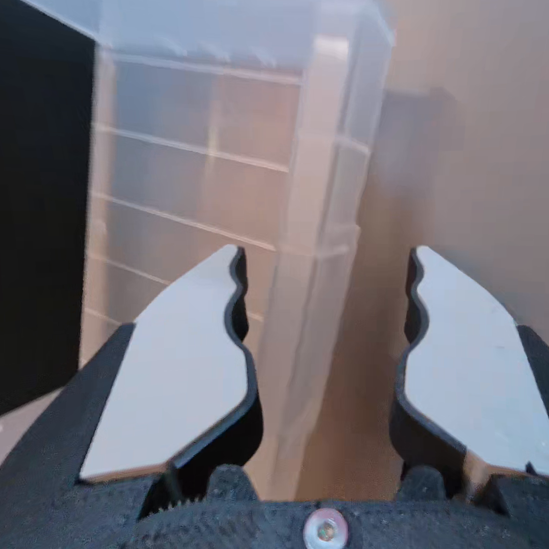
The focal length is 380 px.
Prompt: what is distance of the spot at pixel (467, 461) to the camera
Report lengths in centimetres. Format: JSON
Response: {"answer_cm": 5.9}

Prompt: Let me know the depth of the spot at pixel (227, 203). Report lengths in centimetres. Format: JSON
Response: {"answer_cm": 18.1}

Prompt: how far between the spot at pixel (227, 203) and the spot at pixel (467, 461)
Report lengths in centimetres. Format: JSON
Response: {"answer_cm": 14.8}

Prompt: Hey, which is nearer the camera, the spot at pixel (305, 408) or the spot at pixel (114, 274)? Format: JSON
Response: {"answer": "spot at pixel (305, 408)"}

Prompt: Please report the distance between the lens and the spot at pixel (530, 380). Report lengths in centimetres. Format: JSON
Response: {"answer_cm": 7.0}

